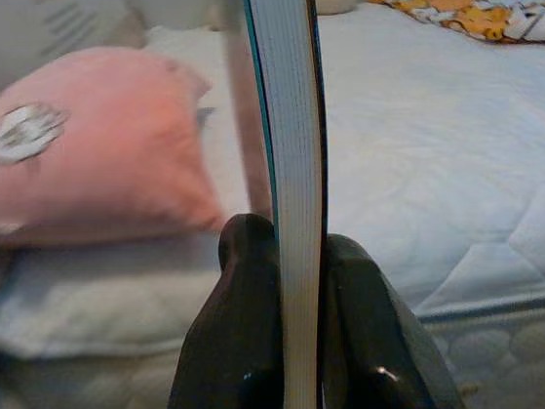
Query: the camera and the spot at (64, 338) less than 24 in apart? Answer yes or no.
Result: yes
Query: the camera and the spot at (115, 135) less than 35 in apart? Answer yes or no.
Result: yes
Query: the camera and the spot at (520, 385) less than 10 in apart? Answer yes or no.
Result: no
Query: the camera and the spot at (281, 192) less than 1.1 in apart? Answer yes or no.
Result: no
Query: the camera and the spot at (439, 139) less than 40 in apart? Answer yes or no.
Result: yes
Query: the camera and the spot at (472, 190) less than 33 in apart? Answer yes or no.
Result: yes
